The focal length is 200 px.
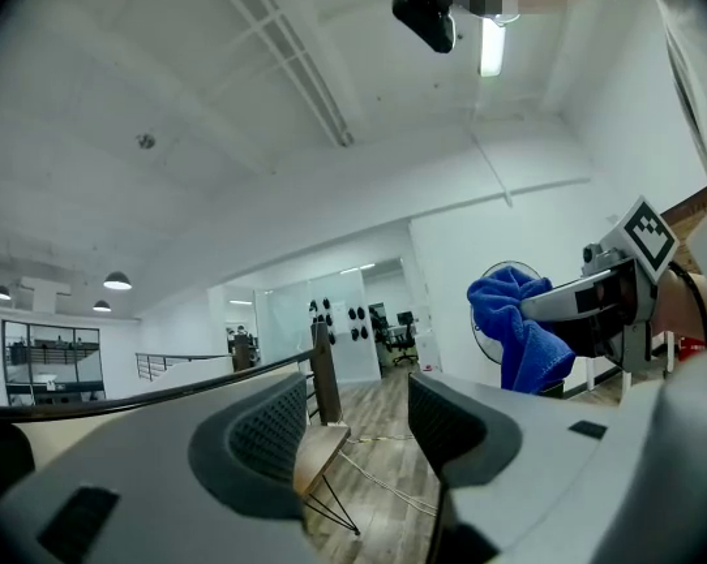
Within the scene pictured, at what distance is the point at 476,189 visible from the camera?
169.2 centimetres

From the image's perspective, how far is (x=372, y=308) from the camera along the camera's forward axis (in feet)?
14.21

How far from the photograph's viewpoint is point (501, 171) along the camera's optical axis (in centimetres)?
162.5

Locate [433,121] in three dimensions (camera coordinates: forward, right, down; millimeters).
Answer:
(1956, 1003, -2022)

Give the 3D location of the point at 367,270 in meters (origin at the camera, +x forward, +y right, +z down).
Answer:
(4.272, 0.299, -0.257)

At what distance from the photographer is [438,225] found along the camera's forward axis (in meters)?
1.83

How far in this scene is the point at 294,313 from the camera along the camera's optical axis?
4334mm

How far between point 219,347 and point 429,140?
4.58 metres

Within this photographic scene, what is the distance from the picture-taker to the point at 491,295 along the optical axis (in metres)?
0.17

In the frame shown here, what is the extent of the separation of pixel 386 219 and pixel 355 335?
2604 millimetres

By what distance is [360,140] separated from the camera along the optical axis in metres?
2.17

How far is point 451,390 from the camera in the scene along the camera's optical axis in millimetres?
63

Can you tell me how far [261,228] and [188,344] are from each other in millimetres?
3022

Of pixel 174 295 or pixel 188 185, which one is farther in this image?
pixel 174 295

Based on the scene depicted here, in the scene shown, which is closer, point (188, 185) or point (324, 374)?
point (324, 374)

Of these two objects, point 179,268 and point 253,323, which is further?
point 253,323

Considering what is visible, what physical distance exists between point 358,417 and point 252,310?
3312mm

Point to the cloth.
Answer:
[517,323]
